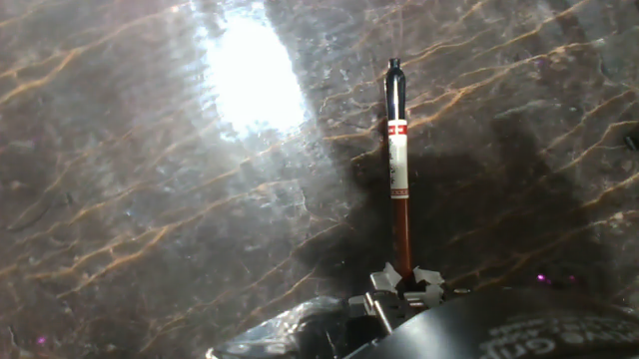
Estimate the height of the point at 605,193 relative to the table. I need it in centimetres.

~0.0 cm

